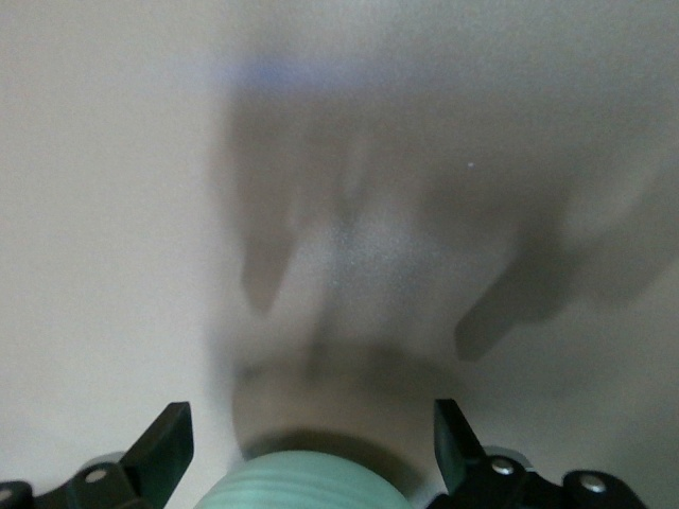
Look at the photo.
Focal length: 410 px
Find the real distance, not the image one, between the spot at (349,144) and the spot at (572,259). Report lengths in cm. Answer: 8.0 centimeters
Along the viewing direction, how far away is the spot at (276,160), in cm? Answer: 13.8 centimeters
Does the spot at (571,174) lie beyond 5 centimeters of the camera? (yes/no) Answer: yes
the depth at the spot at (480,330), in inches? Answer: 6.0 inches
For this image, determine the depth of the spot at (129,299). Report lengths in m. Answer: 0.189 meters
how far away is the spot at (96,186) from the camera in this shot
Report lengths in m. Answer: 0.160 meters
